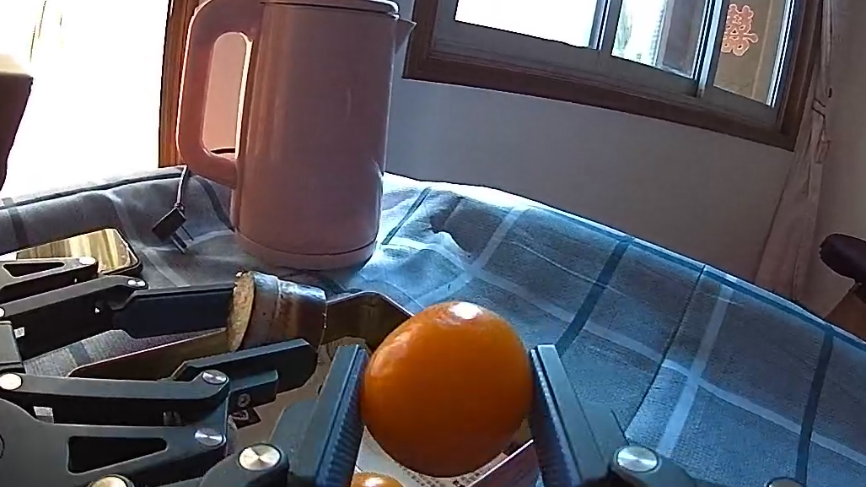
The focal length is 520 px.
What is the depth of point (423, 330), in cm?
10.7
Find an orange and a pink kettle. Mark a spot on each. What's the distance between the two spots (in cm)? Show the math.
Orange: pixel (448, 381), depth ~ 9.9 cm
Pink kettle: pixel (303, 171), depth ~ 41.7 cm
Offset across the image ~ 13.8 cm
Depth offset = 41.7 - 9.9 = 31.8 cm
Total distance = sqrt(offset across the image**2 + depth offset**2) = sqrt(13.8**2 + 31.8**2) = 34.7 cm
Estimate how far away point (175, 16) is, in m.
0.928
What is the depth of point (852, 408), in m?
0.296
